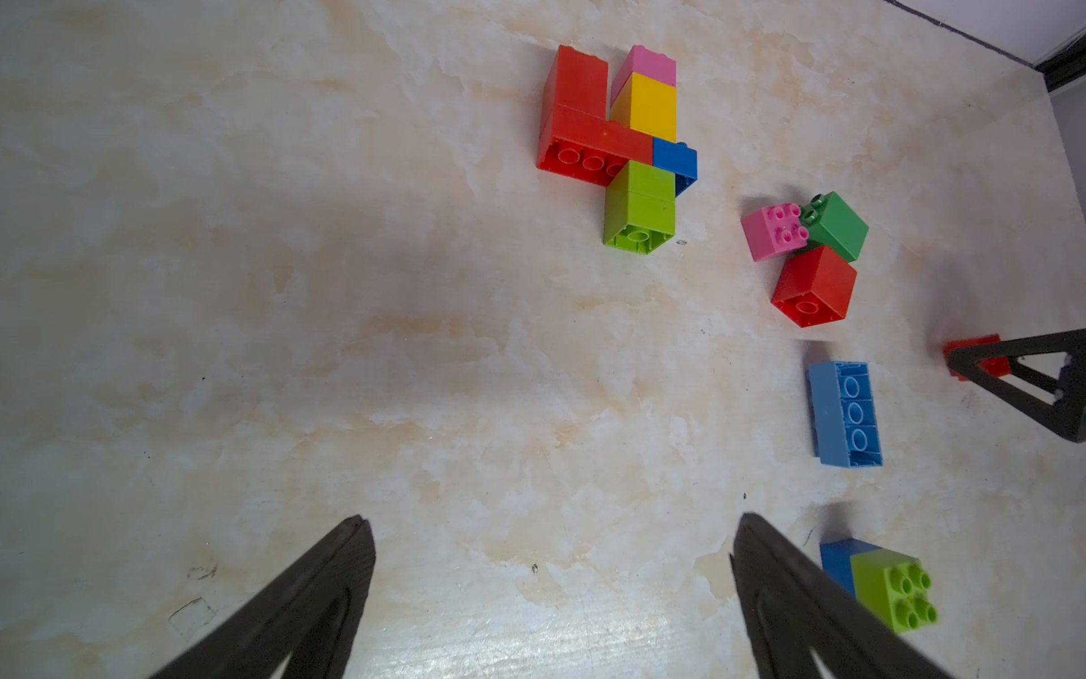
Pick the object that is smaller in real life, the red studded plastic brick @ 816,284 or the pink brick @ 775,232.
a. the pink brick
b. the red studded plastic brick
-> a. the pink brick
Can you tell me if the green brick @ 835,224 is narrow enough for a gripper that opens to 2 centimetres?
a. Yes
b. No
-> b. No
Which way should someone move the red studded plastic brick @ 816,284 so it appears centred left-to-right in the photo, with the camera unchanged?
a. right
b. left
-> b. left
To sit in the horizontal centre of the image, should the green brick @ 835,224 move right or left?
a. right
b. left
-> b. left
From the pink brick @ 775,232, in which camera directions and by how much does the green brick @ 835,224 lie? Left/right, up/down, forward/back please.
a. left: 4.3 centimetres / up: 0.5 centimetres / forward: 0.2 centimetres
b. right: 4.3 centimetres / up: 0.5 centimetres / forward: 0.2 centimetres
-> b. right: 4.3 centimetres / up: 0.5 centimetres / forward: 0.2 centimetres
